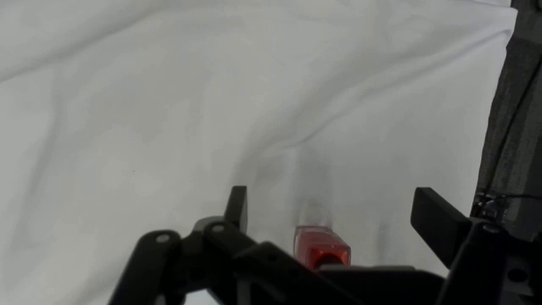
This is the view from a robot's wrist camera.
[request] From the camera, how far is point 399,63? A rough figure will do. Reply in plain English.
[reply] I'd estimate 9 in.
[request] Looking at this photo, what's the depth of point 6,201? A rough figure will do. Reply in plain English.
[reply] The depth is 8 in.
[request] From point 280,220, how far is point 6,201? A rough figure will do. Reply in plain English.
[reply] About 7 in, straight-line.
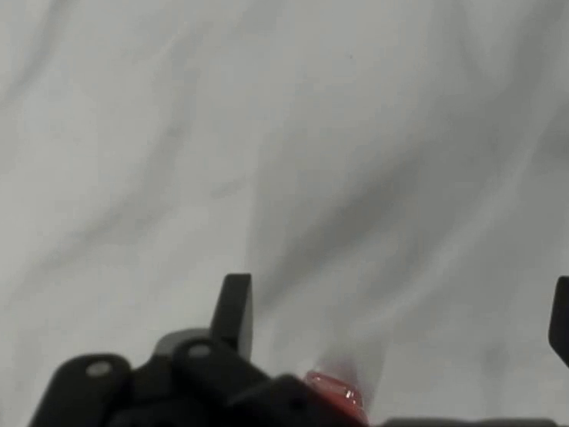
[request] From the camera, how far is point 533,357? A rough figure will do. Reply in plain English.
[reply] I'd estimate 10 in.
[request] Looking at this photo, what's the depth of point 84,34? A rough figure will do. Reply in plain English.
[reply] The depth is 9 in.
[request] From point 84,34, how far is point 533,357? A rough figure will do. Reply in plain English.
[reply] About 9 in, straight-line.
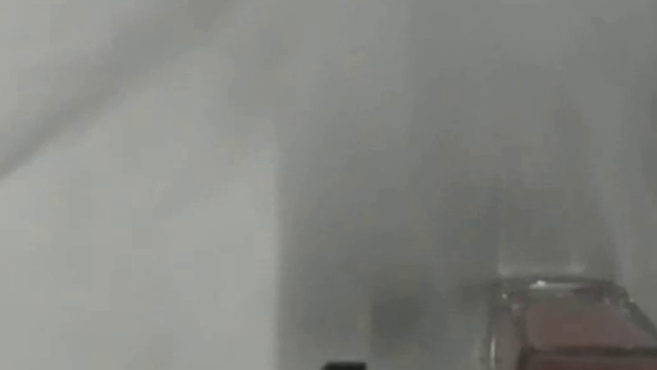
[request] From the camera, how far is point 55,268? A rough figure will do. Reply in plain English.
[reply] I'd estimate 8 in.
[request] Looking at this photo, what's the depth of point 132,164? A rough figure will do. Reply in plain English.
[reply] The depth is 7 in.
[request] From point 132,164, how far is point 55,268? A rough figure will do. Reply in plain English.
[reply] About 1 in, straight-line.
